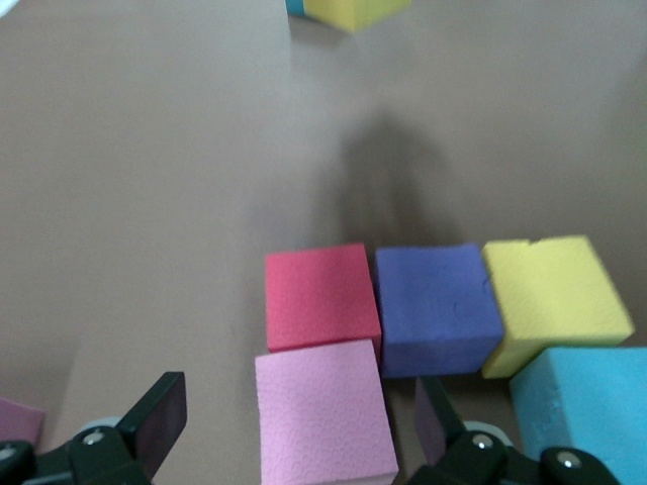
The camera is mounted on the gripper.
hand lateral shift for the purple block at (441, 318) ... Right 7.0 centimeters
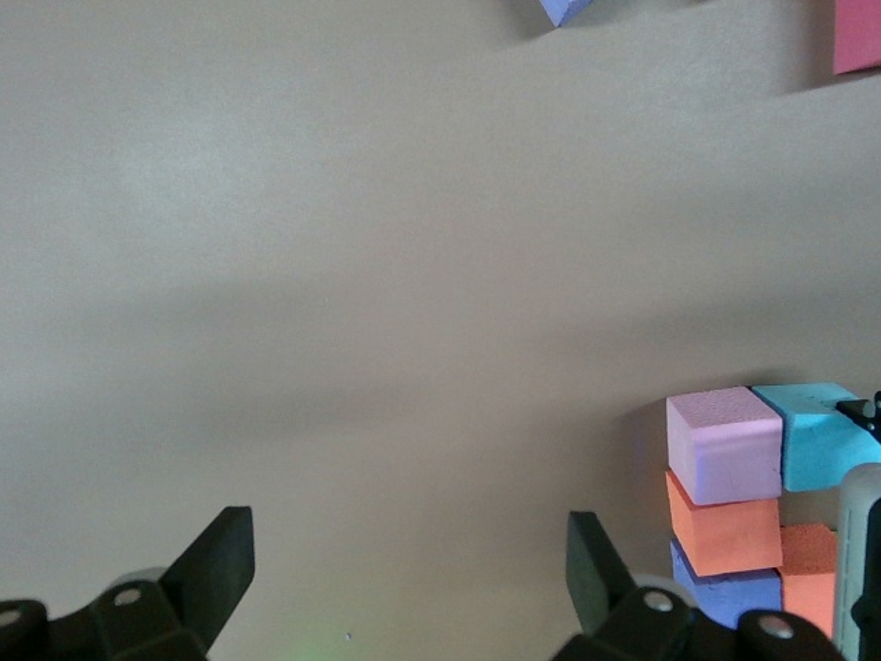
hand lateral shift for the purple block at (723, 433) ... Right 20.4 centimeters
